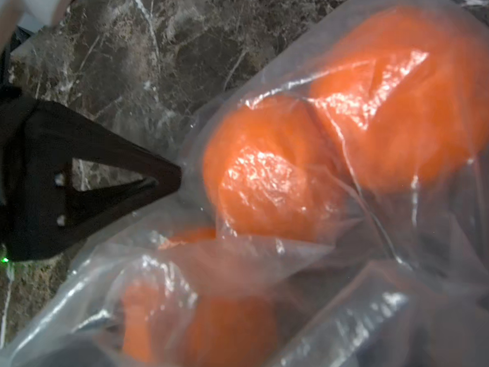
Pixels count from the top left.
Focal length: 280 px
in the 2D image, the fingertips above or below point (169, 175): below
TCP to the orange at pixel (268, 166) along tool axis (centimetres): 5.1
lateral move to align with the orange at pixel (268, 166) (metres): right by 0.015
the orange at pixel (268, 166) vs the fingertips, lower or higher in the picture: higher
